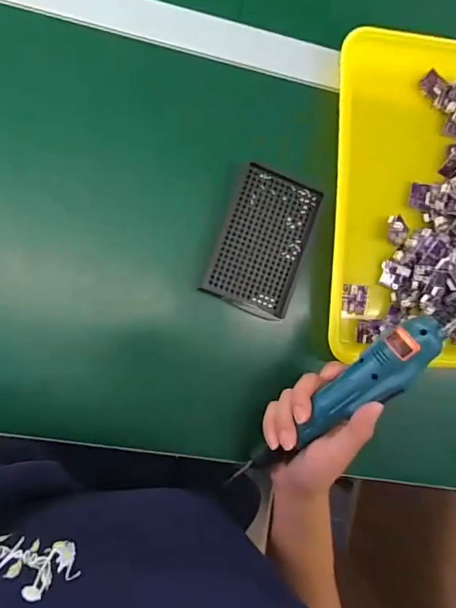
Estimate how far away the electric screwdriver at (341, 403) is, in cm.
38.1
